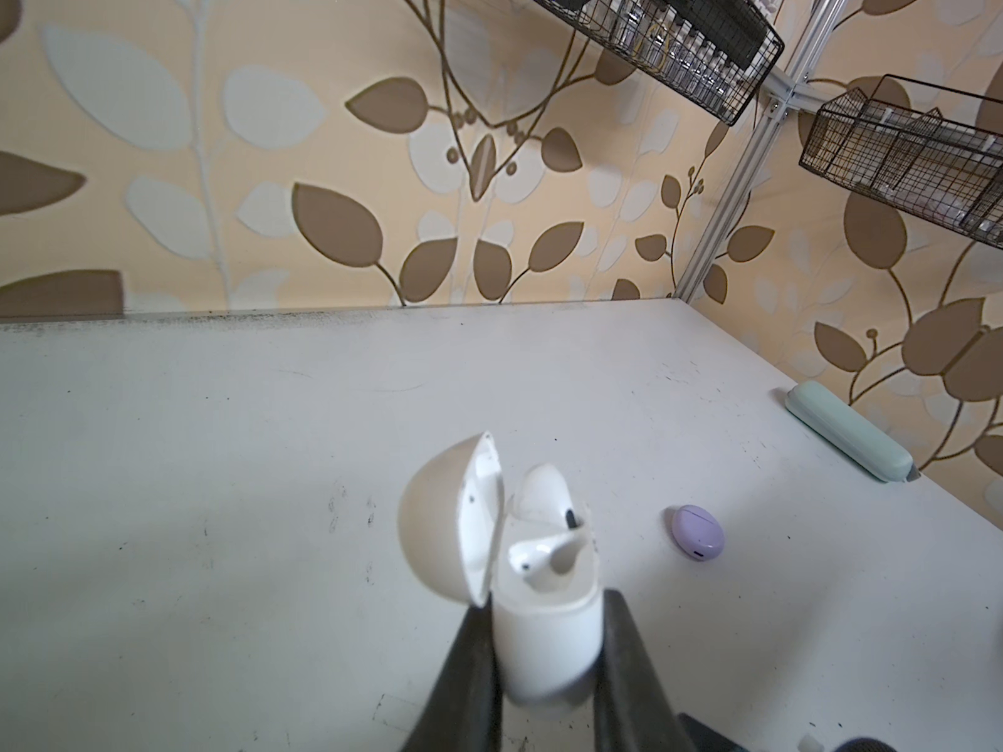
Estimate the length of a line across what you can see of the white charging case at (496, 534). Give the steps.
Actual size ≈ 5.0 cm
Opposite edges: (437, 455), (594, 663)
Apparent size = √((594 - 437)² + (663 - 455)²) = 261 px
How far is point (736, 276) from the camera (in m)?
0.937
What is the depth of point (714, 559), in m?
0.389
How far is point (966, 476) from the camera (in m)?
0.687
